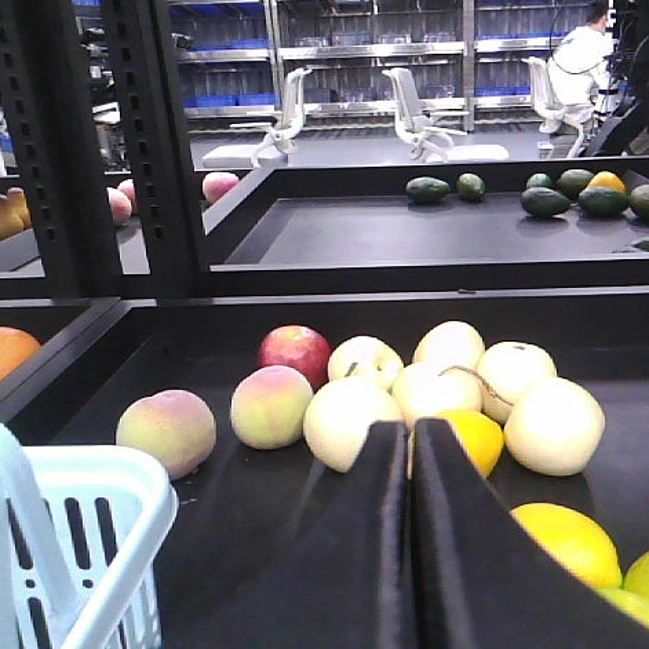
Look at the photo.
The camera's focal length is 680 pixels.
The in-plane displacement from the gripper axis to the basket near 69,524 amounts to 18 cm left and 17 cm down.
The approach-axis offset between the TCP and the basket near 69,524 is 20 cm.
